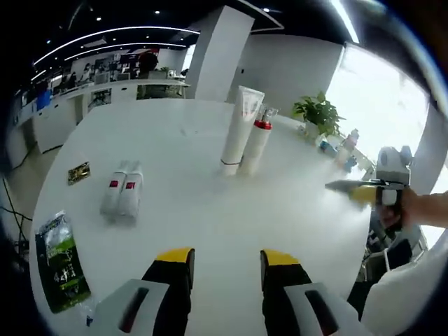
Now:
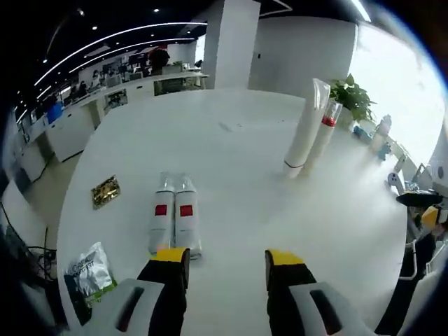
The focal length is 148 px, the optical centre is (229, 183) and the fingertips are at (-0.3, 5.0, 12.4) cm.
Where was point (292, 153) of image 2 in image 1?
[227, 152]
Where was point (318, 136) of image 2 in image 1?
[252, 137]
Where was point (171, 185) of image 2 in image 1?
[126, 169]
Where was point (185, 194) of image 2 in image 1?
[133, 175]
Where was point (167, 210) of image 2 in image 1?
[118, 184]
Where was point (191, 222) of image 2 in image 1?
[131, 193]
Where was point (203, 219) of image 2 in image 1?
[144, 197]
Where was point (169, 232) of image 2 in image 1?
[115, 198]
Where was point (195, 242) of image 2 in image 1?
[130, 206]
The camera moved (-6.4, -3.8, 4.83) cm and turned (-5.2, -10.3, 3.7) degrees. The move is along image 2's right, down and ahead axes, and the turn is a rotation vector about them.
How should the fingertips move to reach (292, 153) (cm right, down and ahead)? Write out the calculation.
Match in image 1: (227, 152)
Lens distortion: too large to triangulate
Depth ≈ 22.5 cm
Right of the camera ≈ 10.5 cm
Down from the camera ≈ -4.8 cm
Offset = (right, down, depth) - fingertips = (10.5, -4.8, 22.5) - (-0.3, 5.0, 12.4) = (10.8, -9.8, 10.1) cm
If I closed now, would that point be between the fingertips? no
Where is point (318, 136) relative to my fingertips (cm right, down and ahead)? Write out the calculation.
Match in image 1: (252, 137)
Lens distortion: too large to triangulate
Depth ≈ 21.4 cm
Right of the camera ≈ 15.6 cm
Down from the camera ≈ -8.2 cm
Offset = (right, down, depth) - fingertips = (15.6, -8.2, 21.4) - (-0.3, 5.0, 12.4) = (15.9, -13.2, 9.0) cm
If I closed now, would that point be between the fingertips? no
